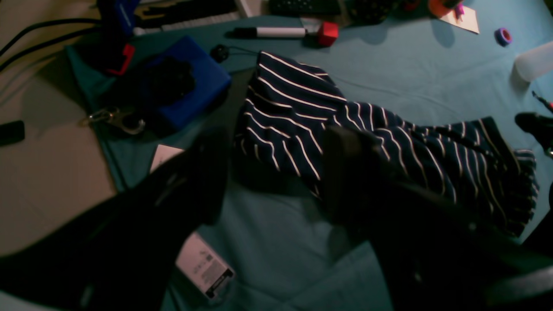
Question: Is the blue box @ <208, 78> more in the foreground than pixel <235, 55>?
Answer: Yes

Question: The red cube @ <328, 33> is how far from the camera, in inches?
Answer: About 17.5 inches

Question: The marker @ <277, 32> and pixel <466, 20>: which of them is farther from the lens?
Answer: Pixel <466, 20>

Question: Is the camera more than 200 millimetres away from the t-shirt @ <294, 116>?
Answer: Yes

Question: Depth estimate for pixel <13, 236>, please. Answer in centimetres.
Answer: About 29.7 centimetres

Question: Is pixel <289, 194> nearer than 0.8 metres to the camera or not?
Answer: Yes

